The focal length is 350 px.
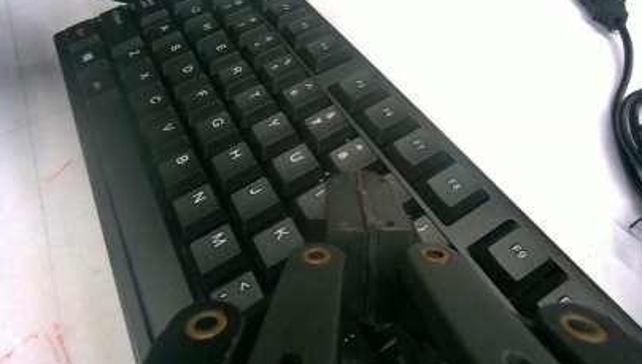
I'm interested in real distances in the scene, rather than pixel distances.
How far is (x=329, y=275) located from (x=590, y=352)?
0.041m

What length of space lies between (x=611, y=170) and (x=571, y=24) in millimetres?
96

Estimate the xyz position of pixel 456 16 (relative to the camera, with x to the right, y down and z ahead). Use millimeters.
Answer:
(78, -95, 196)

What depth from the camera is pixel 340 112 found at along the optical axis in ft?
0.463

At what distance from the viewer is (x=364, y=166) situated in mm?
123

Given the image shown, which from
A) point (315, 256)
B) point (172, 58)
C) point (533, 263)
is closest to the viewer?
point (315, 256)

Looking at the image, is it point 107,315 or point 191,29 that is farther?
point 191,29

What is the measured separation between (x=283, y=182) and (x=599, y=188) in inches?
4.98

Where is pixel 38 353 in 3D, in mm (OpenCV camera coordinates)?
(-98, 60, 120)

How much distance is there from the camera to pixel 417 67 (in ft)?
0.580

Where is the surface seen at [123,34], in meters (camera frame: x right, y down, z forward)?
(-0.103, -0.077, 0.178)

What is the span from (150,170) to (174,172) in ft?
0.047

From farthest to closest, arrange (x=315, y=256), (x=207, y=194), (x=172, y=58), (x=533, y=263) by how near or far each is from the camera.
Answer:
1. (x=172, y=58)
2. (x=207, y=194)
3. (x=533, y=263)
4. (x=315, y=256)

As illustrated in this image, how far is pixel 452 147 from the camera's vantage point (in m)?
0.125

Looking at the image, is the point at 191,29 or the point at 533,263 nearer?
the point at 533,263

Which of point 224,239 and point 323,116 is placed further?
point 323,116

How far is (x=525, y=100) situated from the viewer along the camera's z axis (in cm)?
16.2

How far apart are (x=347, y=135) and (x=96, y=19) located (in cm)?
16.5

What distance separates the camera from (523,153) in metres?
0.147

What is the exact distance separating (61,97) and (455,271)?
0.212m

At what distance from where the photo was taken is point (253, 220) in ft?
0.386

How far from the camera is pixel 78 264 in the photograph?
0.136 m

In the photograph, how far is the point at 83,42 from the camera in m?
0.179
